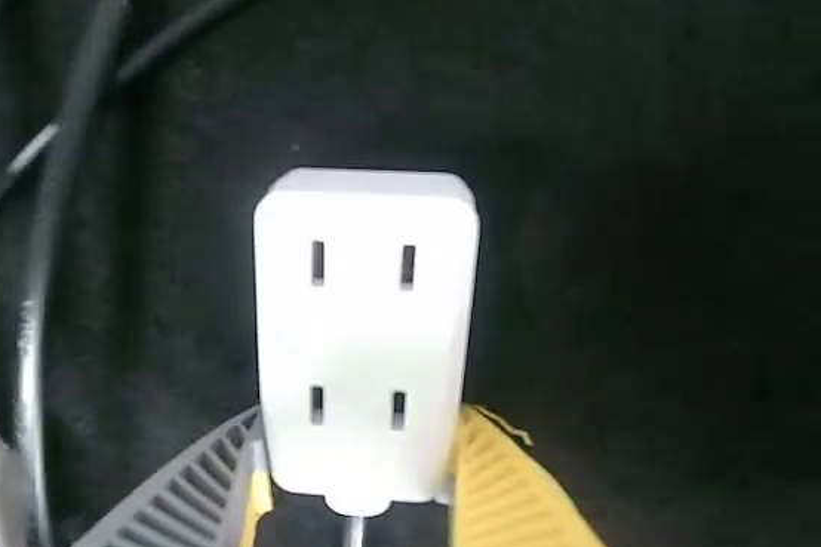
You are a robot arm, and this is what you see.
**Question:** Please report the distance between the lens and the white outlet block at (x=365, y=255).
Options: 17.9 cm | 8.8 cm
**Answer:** 8.8 cm

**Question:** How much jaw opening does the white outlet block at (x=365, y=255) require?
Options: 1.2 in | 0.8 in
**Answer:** 1.2 in

